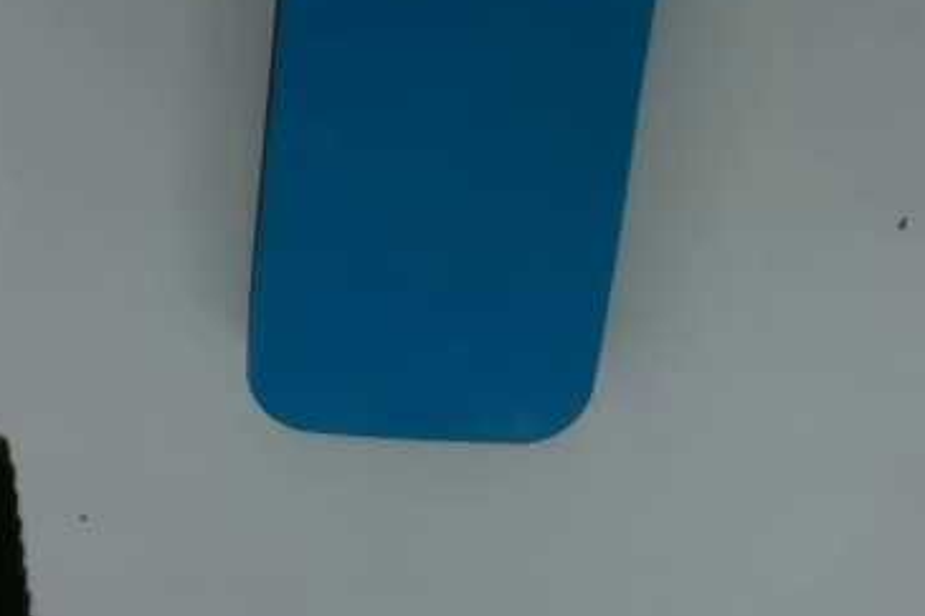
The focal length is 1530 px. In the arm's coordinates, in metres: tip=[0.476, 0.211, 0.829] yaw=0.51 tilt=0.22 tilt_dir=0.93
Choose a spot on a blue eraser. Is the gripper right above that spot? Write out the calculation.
Blue eraser: at (470, 41)
Going straight down, the gripper lands at: (381, 145)
Gap right in the image ~ 0.012 m
Gap up in the image ~ 0.014 m
Image right, in the arm's axes = (cos(yaw), sin(yaw)) = (cos(0.51), sin(0.51)) = (0.873, 0.488)
Image up, in the arm's axes = (-sin(yaw), cos(yaw)) = (-0.488, 0.873)
Move = gap right * image right + gap up * image up = 0.012 * (0.873, 0.488) + 0.014 * (-0.488, 0.873) = (0.004, 0.018) m
Goal = tip + move = (0.476, 0.211) + (0.004, 0.018) = (0.480, 0.229) m
Length of the move = sqrt(0.004**2 + 0.018**2) = 0.018 m
Lined up (within 0.02 m)? 0.018 < 0.02, so yes
